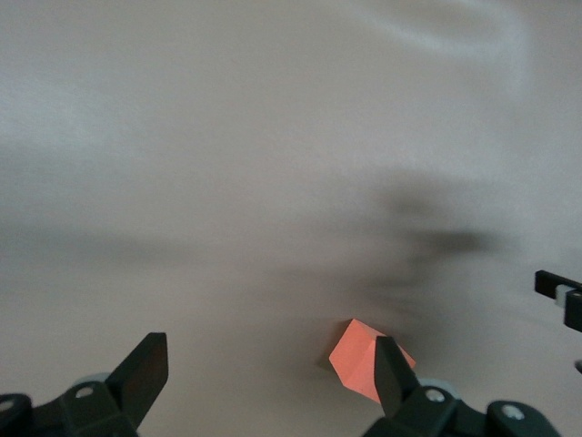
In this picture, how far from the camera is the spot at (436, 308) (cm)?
44.8 cm
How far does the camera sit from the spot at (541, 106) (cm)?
43.3 cm
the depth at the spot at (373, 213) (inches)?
16.4 in
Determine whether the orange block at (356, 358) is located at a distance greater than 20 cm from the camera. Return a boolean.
True
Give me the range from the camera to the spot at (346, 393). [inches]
17.4 in
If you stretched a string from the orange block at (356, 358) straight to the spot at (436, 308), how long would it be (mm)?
134 mm
